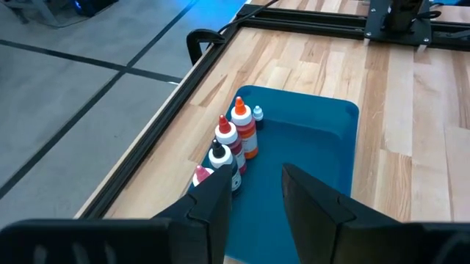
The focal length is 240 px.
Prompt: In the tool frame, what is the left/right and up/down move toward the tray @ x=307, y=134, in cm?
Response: Shift 10.9 centimetres to the right and 8.3 centimetres down.

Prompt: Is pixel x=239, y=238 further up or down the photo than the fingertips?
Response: In the photo, pixel x=239, y=238 appears further down.

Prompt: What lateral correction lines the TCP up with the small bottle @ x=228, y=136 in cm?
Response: I'd say 2.1 centimetres to the left.

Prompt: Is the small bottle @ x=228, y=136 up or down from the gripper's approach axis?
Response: Go down.

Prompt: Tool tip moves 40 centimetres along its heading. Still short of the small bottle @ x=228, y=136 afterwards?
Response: no

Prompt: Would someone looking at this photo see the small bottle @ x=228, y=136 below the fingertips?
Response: No.

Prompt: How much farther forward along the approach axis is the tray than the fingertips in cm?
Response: 28.4 centimetres or so.

